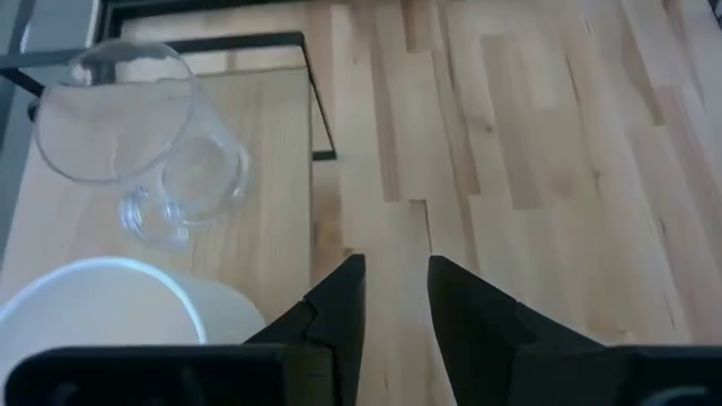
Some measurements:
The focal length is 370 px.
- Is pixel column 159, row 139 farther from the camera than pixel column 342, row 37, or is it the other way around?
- pixel column 342, row 37
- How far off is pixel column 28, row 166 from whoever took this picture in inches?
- 9.8 inches
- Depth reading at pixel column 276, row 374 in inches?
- 1.4 inches
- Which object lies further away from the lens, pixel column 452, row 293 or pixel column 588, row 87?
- pixel column 588, row 87
